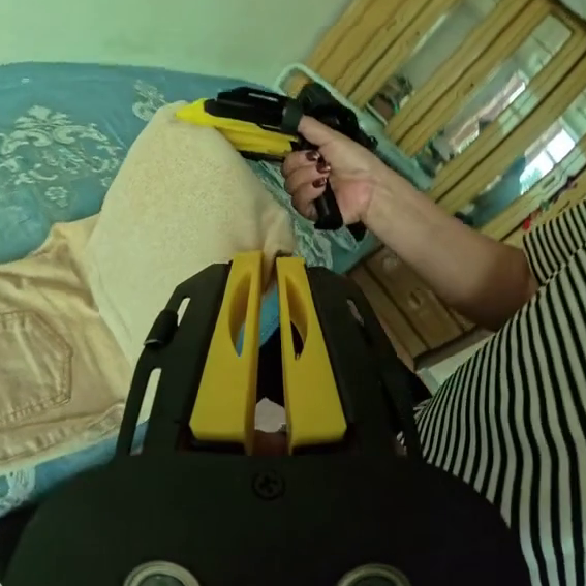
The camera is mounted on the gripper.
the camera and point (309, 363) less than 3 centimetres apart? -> nope
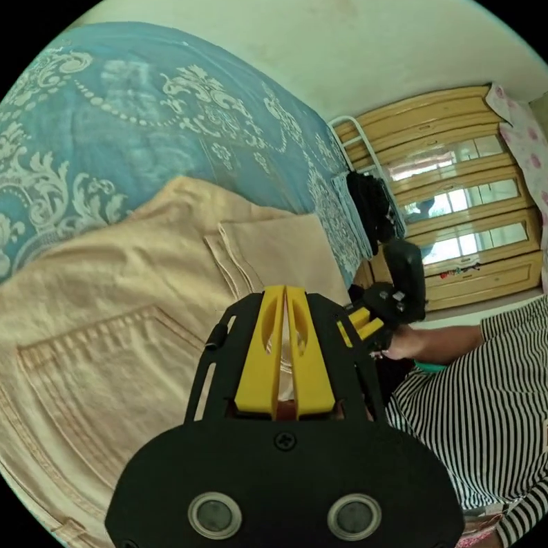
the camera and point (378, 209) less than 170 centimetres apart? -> yep
